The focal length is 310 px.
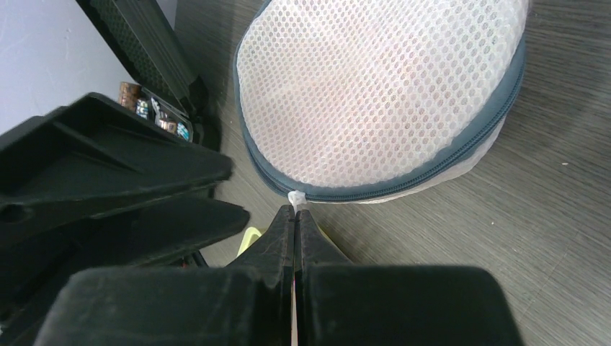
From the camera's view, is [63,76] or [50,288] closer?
[50,288]

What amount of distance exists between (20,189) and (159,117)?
49.2cm

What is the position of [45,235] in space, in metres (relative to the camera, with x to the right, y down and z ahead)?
(-0.123, 0.028, 0.147)

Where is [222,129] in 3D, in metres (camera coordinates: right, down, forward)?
(-0.131, -0.078, 0.513)

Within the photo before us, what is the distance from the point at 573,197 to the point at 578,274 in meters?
0.047

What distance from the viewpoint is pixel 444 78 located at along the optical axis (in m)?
0.131

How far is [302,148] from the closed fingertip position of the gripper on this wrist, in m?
0.039

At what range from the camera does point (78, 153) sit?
14.0 centimetres

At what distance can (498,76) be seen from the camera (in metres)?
0.121

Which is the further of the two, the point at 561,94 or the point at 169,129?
the point at 169,129

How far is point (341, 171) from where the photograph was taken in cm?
15.2

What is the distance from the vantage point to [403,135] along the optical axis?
0.138m

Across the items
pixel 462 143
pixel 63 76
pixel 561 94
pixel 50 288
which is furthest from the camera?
pixel 63 76

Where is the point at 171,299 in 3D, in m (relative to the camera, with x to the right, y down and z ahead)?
(-0.014, 0.013, 0.032)

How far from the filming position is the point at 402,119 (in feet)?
0.458

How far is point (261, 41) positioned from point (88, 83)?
2.110ft

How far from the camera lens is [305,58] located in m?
0.182

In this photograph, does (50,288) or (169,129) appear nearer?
(50,288)

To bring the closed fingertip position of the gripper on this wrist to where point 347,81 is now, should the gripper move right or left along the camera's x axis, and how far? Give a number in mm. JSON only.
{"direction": "right", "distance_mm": 27}

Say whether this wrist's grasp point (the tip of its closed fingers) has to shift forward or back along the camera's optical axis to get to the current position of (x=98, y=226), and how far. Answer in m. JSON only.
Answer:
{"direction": "forward", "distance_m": 0.021}

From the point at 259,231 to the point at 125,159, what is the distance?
0.179 meters

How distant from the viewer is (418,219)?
0.865 feet

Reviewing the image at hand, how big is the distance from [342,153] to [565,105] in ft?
0.478

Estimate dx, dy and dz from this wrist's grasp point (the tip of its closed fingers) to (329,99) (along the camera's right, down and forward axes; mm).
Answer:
(18, -59, 18)

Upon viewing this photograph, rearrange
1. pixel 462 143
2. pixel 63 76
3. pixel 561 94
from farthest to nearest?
pixel 63 76 → pixel 561 94 → pixel 462 143

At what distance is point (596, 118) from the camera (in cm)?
17.6

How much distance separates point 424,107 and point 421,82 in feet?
0.038
